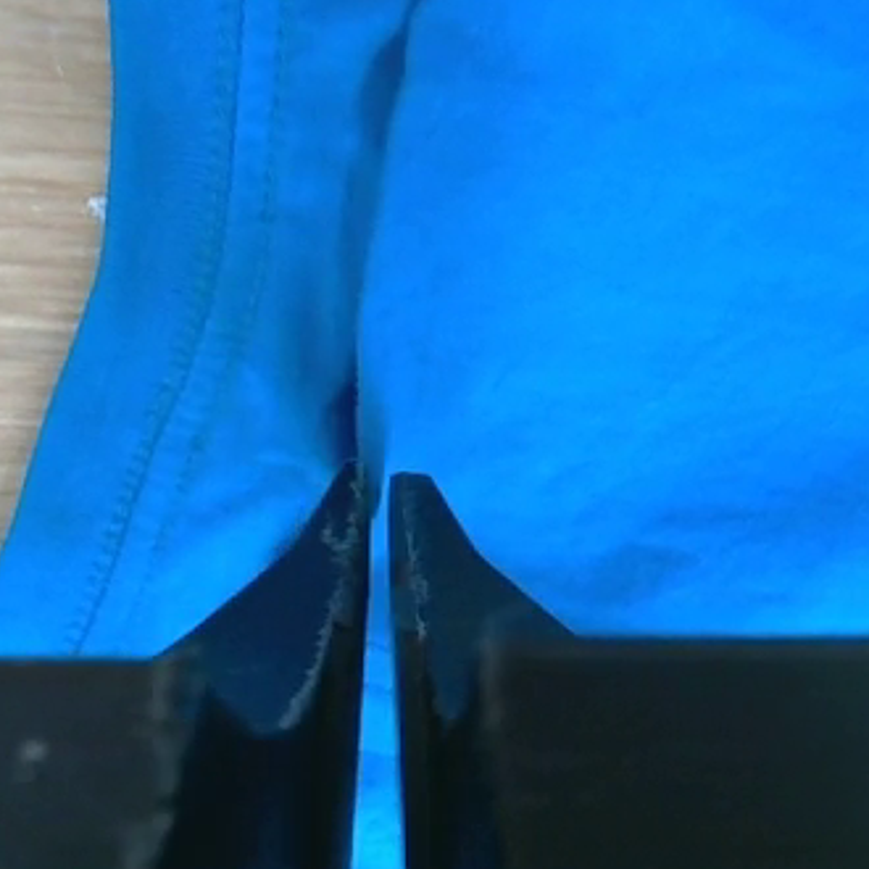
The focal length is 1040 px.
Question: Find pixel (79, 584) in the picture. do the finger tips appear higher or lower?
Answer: higher

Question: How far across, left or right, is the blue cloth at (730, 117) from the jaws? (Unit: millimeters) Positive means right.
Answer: +46

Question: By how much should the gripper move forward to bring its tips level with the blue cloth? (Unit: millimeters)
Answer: 30

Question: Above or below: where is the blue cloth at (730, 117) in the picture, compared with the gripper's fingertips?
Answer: above

